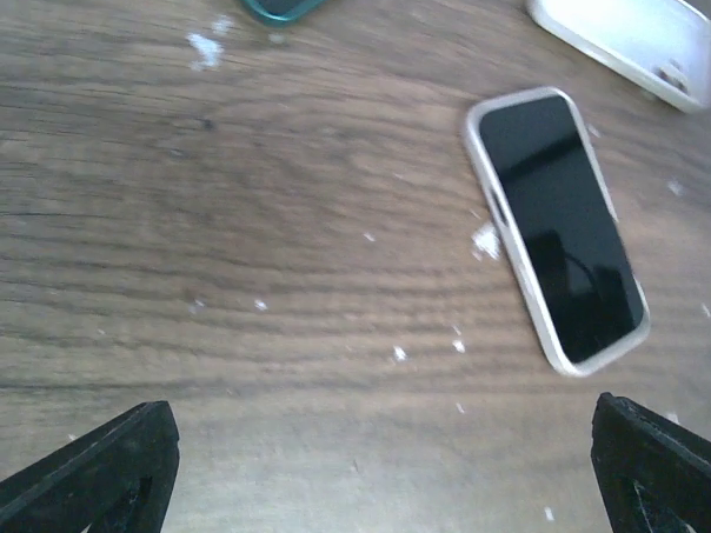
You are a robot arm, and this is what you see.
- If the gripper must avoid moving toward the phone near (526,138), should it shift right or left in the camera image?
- left
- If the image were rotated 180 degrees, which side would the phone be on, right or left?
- left
